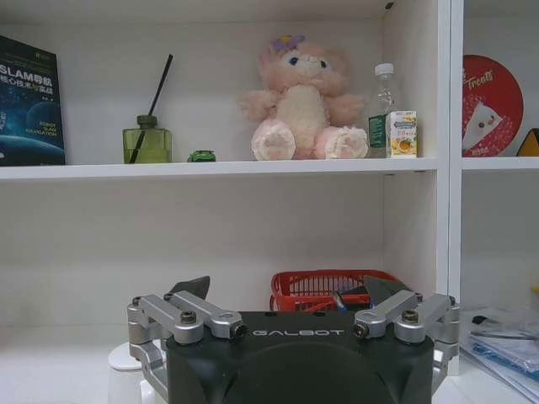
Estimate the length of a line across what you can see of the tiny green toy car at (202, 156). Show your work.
True span ≈ 4.3 cm
Opposite edges: (189, 156), (216, 156)
Span in the image = 216 - 189 = 27 px
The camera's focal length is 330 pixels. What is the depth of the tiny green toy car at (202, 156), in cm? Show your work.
Depth = focal length * true span / span in the image = 330 * 4.3 / 27 = 52.6 cm
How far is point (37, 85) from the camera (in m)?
0.665
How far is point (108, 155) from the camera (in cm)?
72.6
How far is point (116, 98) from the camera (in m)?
0.719
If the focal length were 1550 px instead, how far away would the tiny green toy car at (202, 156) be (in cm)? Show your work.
Depth = focal length * true span / span in the image = 1550 * 4.3 / 27 = 246.9 cm
